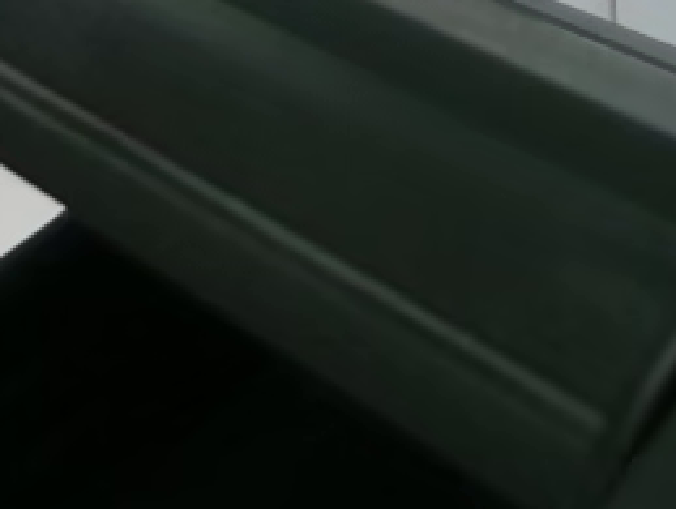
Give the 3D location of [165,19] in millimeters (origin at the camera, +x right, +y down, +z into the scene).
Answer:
(-14, -19, 133)

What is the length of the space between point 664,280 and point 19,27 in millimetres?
64

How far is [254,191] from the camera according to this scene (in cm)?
12.4

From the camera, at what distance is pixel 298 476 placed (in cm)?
39.4

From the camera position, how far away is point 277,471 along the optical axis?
39.6 cm

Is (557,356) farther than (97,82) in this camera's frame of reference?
No

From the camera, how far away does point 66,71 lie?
0.447 feet

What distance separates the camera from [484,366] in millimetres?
110

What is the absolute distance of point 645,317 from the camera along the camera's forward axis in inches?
4.16

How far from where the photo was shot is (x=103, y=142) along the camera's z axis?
0.431 ft

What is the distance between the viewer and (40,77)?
138mm

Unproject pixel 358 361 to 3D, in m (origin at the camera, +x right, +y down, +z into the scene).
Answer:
(0.001, 0.008, 0.114)

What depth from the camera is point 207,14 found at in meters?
0.131

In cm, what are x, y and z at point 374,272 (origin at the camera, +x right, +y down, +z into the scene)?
(0.3, 0.1, 11.7)

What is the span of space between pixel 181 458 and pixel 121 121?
275 mm
